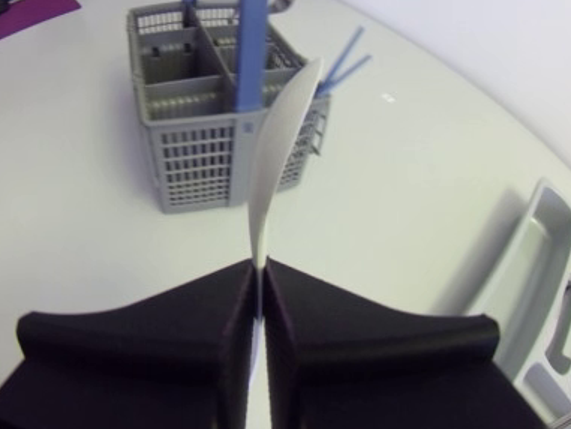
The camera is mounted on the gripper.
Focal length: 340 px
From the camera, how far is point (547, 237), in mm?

379 millimetres

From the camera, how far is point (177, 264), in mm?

286 millimetres

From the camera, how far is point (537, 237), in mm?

380 millimetres

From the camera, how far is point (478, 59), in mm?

572 millimetres

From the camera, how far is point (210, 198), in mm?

311 millimetres

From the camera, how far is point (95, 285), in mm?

257 millimetres

